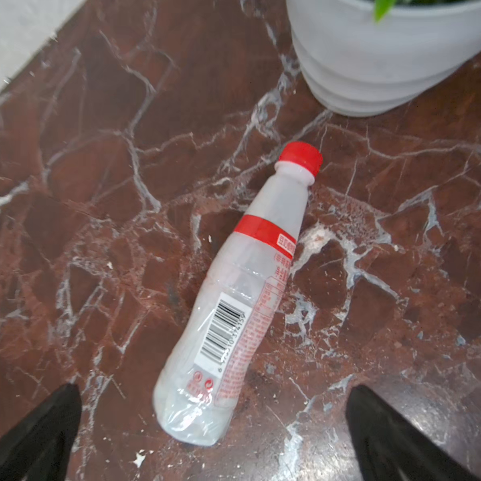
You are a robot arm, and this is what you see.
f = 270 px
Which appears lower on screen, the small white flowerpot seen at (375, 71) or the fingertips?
The fingertips.
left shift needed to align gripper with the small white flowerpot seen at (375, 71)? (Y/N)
N.
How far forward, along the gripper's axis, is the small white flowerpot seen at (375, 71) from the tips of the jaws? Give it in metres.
0.098 m.
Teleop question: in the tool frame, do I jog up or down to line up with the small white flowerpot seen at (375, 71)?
Up.
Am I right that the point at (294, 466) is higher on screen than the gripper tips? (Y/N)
N.
